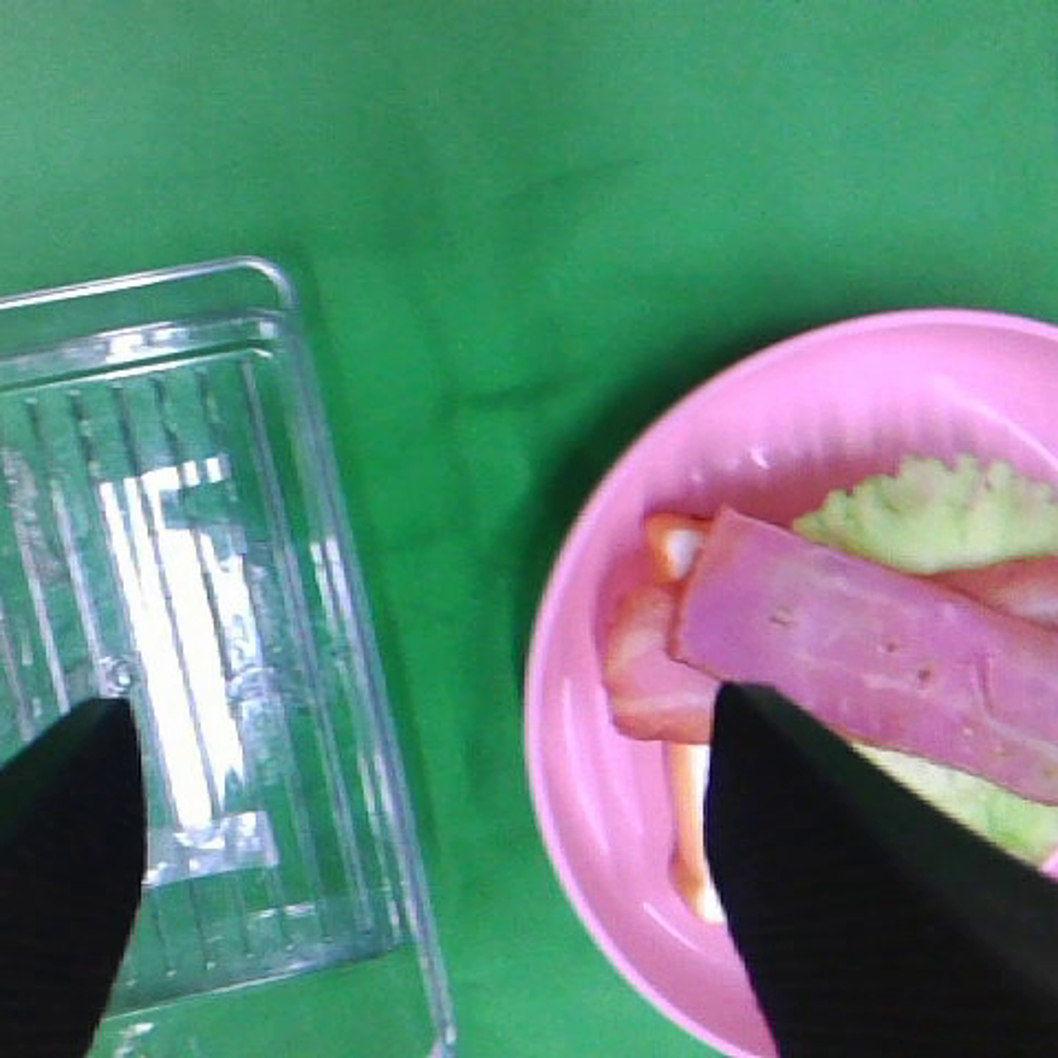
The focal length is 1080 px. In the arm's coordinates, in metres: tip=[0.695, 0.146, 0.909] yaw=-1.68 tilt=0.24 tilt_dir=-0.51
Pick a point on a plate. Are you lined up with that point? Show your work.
Plate: at (816, 413)
Going straight down, the gripper lands at: (344, 505)
Error right in the picture: about 0.127 m
Error up in the picture: about 0.027 m
Picture right, in the arm's axes = (cos(yaw), sin(yaw)) = (cos(-1.68), sin(-1.68)) = (-0.109, -0.994)
Picture up, in the arm's axes = (-sin(yaw), cos(yaw)) = (0.994, -0.109)
Move = error right * picture right + error up * picture up = 0.127 * (-0.109, -0.994) + 0.027 * (0.994, -0.109) = (0.013, -0.129) m
New position = tip + move = (0.695, 0.146) + (0.013, -0.129) = (0.708, 0.017) m
Distance to move = sqrt(0.013^2 + (-0.129)^2) = 0.130 m
Lined up (within 0.02 m)? 0.130 >= 0.02, so no
